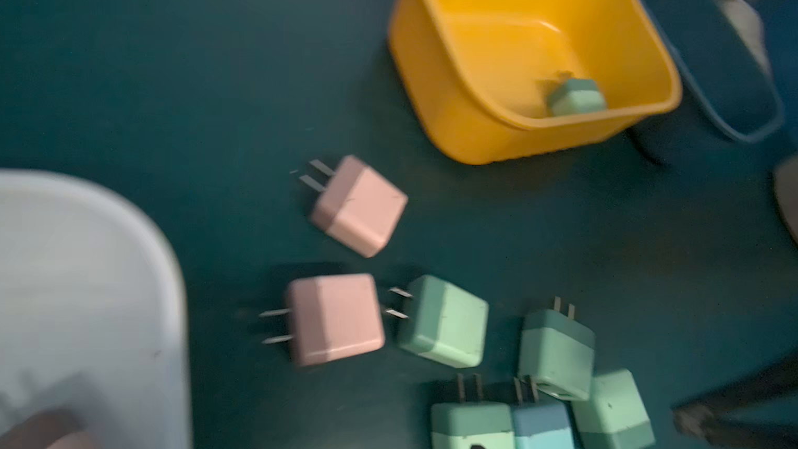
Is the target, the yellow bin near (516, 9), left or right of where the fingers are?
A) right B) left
A)
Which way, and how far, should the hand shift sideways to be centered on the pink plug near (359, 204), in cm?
0.4 centimetres to the left
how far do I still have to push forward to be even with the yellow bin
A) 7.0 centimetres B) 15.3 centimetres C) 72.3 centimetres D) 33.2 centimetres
D)
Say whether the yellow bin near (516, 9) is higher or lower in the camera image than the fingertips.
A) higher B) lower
A)
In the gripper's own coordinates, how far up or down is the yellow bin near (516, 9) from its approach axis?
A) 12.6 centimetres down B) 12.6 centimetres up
B)
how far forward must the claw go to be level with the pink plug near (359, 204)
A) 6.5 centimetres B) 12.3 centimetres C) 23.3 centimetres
B)
